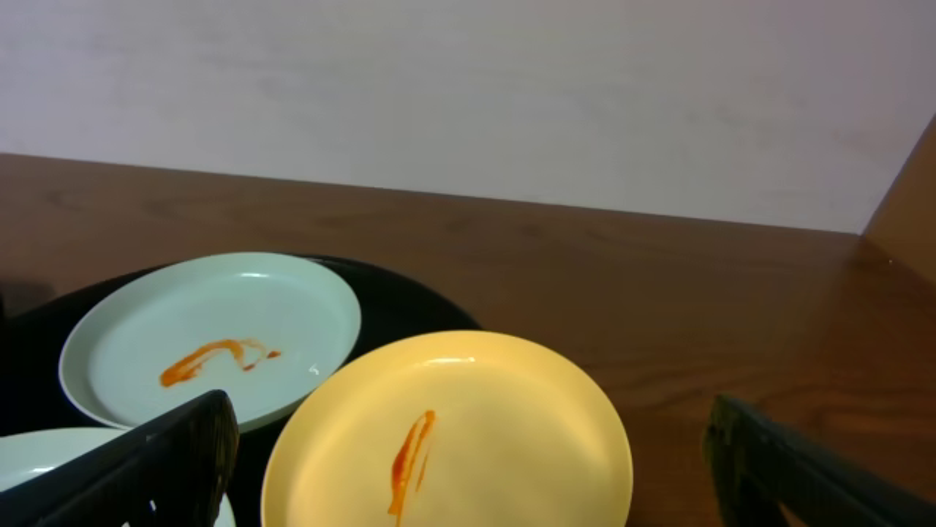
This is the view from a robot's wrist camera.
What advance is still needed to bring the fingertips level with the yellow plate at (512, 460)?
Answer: 0.121m.
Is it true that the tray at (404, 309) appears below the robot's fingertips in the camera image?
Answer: No.
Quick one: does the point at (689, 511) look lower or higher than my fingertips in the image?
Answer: The point at (689, 511) is lower in the image.
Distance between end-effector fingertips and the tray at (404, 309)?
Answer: It's 0.292m.
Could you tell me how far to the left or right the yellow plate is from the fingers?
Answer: 0.026m right, approximately.
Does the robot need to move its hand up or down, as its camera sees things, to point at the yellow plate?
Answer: I'd say down.
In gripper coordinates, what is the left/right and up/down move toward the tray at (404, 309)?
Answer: Shift 0.050m left and 0.123m down.
